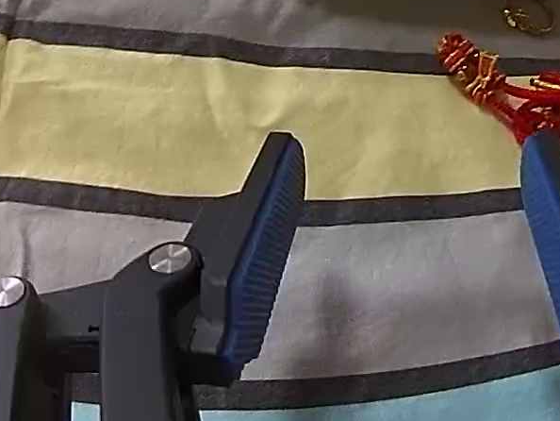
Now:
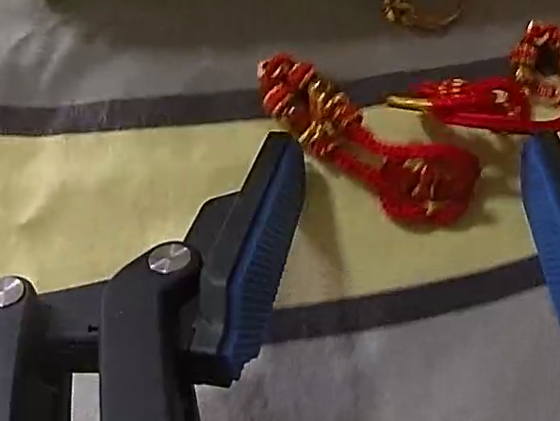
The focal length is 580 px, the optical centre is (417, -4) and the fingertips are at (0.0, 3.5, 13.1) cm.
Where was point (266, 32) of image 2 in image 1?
[430, 19]
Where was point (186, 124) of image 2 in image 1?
[387, 71]
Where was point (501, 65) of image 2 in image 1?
out of view
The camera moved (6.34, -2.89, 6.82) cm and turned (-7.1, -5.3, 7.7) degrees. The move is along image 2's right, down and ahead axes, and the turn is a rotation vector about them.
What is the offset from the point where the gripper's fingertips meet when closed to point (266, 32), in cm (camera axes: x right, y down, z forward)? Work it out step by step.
Match in image 1: (430, 19)
Lens distortion: small
Without the rotation = (430, 19) rotated by (7.1, 5.3, -7.7) degrees = (482, -59)
Disparity in x = 482 - 266 = 216 px
Pixels from centre = 482 - 417 = 65 px
Depth = (focal length × move right - pixels from centre × move ahead) / disparity = (580 × 6.34 - 65 × 6.82) / 216 = (3677.2 - 443.3) / 216 = 3233.9 / 216 = 15.0 cm
Right of the camera = (x - centre x) × depth / focal length = (266 - 417) × 15.0 / 580 = -3.9 cm
Down from the camera = (y - centre y) × depth / focal length = (32 - (-4)) × 15.0 / 580 = 0.9 cm
Offset = (right, down, depth) - fingertips = (-3.9, 0.9, 15.0) - (0.0, 3.5, 13.1) = (-3.9, -2.6, 1.9) cm
Is that point where the fingertips would close? no
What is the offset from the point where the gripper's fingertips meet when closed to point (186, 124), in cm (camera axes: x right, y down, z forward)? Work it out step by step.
Match in image 1: (387, 71)
Lens distortion: large, but it has little effect on this depth
Without the rotation = (387, 71) rotated by (7.1, 5.3, -7.7) degrees = (446, -1)
Disparity in x = 446 - 186 = 260 px
Pixels from centre = 446 - 417 = 29 px
Depth = (focal length × move right - pixels from centre × move ahead) / disparity = (580 × 6.34 - 29 × 6.82) / 260 = (3677.2 - 197.78) / 260 = 3479.42 / 260 = 13.4 cm
Right of the camera ≈ -5.7 cm
Down from the camera ≈ 3.2 cm
Offset = (right, down, depth) - fingertips = (-5.7, 3.2, 13.4) - (0.0, 3.5, 13.1) = (-5.7, -0.3, 0.3) cm
Is that point where the fingertips would close? no
